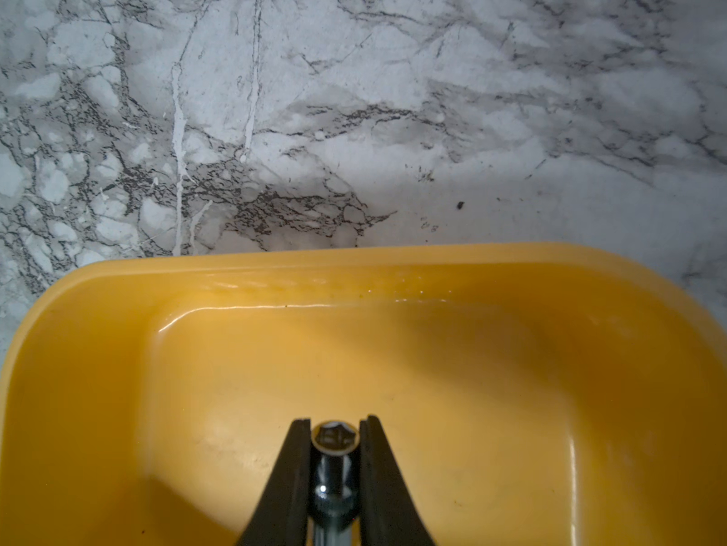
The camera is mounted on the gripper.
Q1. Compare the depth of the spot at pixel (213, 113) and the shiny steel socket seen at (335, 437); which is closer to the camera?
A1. the shiny steel socket seen at (335, 437)

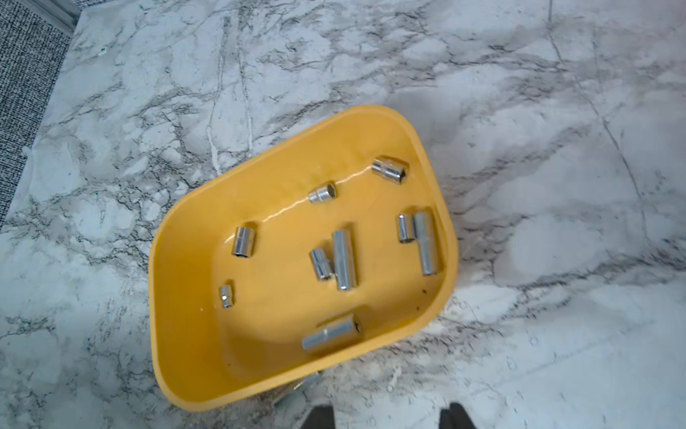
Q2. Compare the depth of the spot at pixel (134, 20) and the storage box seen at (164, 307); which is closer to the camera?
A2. the storage box seen at (164, 307)

